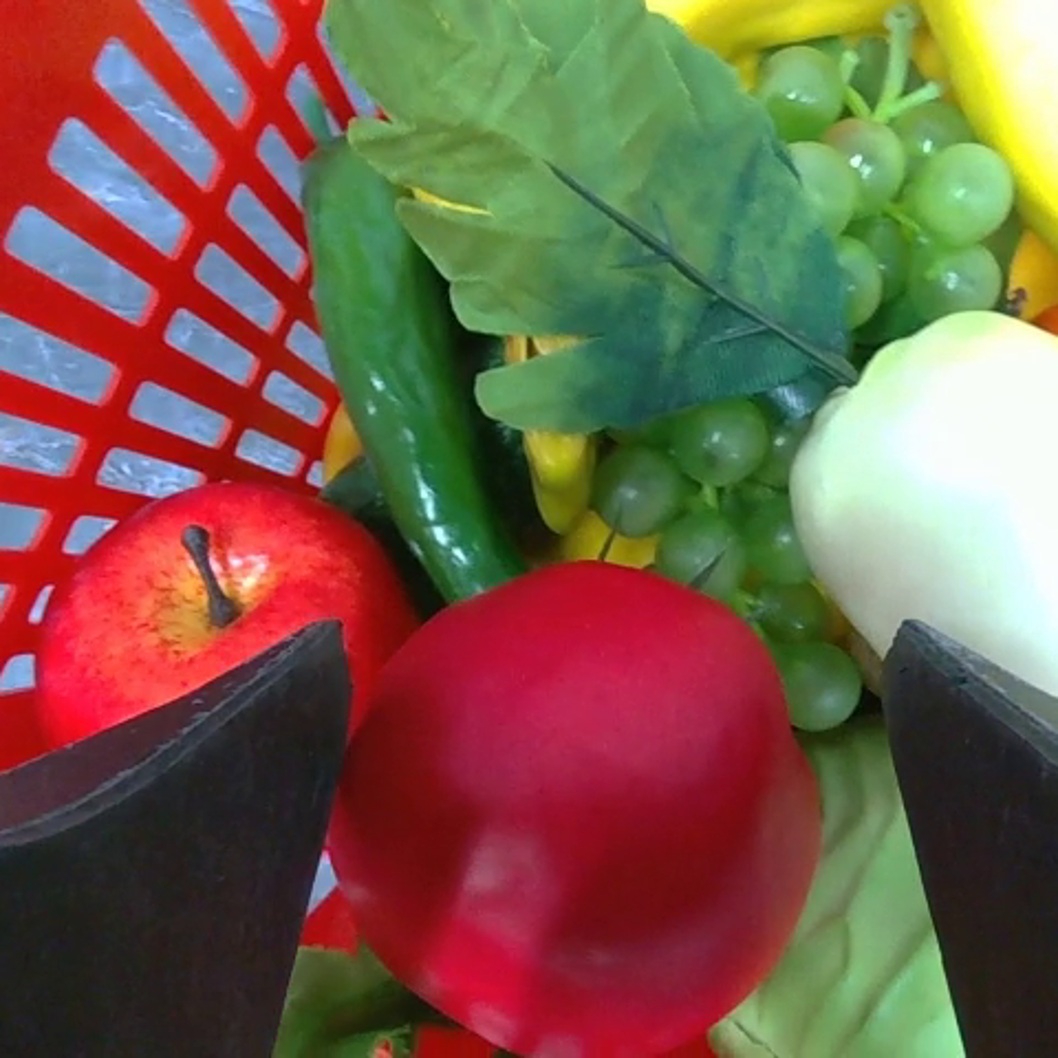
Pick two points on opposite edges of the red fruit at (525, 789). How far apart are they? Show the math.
Physical span ≈ 7.0 cm
Opposite edges: (364, 725), (802, 900)
Apparent span = √((802 - 364)² + (900 - 725)²) = 472 px
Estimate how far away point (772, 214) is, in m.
0.161
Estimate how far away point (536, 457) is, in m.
0.162
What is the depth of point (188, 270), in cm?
19.1
